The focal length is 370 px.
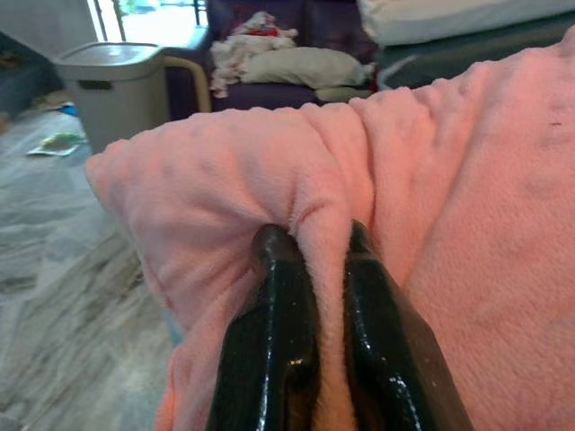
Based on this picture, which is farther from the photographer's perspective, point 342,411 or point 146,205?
point 146,205

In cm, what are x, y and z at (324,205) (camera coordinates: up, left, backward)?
(0.3, -0.8, -8.4)

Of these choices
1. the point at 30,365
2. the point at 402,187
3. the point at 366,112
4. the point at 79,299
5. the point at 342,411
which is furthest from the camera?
the point at 79,299

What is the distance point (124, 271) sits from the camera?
1.130m

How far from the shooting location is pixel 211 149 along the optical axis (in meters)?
0.116

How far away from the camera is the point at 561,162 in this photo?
0.097 m

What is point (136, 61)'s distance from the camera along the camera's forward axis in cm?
117.9

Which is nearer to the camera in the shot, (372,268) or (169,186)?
(372,268)

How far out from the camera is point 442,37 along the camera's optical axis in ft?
2.097

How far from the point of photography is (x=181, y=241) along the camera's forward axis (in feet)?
0.379

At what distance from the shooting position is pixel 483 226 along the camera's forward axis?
89mm

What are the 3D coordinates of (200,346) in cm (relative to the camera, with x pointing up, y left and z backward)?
(-3.7, 2.6, -10.6)

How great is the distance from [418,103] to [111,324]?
104.6 centimetres

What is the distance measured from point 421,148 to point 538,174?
0.111 feet

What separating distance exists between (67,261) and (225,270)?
125.4 centimetres

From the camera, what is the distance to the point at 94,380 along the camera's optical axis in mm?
863

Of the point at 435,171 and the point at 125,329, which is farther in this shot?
the point at 125,329

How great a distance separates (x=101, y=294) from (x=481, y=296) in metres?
1.159

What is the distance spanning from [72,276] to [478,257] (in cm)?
125.5

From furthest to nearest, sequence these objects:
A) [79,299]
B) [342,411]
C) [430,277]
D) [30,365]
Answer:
[79,299] > [30,365] > [430,277] > [342,411]

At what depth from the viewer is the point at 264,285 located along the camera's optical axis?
69mm

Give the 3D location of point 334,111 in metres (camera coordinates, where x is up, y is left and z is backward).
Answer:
(0.039, -0.016, -0.131)
